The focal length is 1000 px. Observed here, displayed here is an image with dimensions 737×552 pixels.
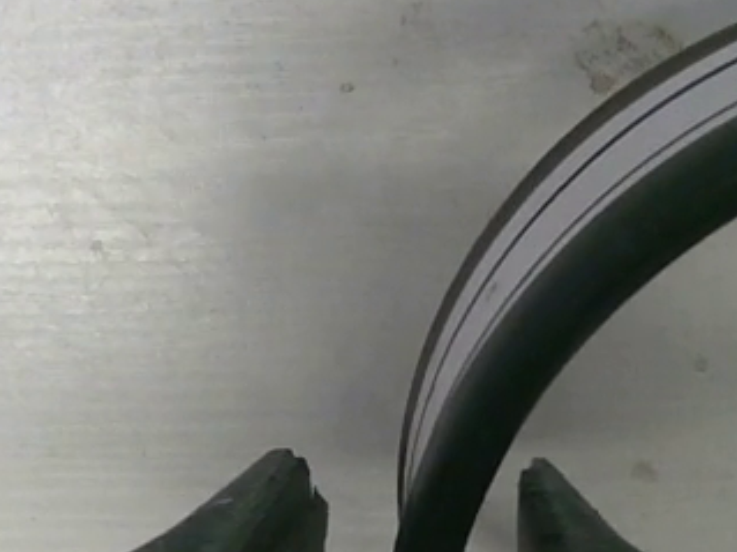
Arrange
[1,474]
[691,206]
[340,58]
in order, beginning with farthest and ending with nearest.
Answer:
[1,474] > [340,58] > [691,206]

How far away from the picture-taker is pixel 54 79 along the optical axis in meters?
0.154

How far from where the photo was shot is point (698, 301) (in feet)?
0.549

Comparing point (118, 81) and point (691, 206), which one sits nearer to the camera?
point (691, 206)

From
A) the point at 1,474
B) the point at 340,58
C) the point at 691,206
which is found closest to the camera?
the point at 691,206

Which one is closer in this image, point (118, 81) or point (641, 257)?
point (641, 257)

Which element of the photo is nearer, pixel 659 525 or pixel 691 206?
pixel 691 206

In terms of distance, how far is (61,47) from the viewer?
0.152 meters

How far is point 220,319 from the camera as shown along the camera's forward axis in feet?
0.549

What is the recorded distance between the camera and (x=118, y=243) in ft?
0.534

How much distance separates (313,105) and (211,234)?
26 millimetres

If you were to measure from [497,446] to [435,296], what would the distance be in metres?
0.069

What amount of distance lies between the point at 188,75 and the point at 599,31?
6.2cm

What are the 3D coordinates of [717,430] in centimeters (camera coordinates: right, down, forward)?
(6.4, 2.8, 17.6)

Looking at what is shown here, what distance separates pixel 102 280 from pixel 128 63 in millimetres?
35

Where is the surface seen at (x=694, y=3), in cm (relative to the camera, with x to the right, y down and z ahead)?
(4.9, -4.1, 15.1)

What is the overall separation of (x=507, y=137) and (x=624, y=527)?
0.258 ft

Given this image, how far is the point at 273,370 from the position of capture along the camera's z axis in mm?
171

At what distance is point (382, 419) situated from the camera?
0.572 feet

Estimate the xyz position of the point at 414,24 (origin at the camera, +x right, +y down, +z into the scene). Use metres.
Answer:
(0.007, -0.037, 0.151)

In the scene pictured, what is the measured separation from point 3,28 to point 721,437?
0.447 feet

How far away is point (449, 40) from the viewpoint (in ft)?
0.500

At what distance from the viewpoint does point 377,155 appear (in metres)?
0.158
